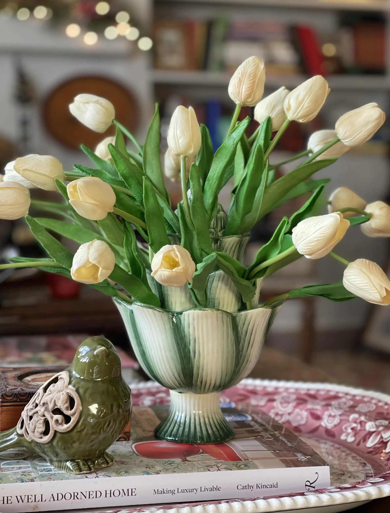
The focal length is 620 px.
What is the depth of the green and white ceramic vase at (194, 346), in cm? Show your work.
Edges: (113, 299), (263, 344)
True size: about 14.6 cm
Apparent size = sqrt((263 - 113)^2 + (344 - 299)^2) = 157 px
Distance = focal length * true size / apparent size = 620 * 14.6 / 157 = 57.7 cm
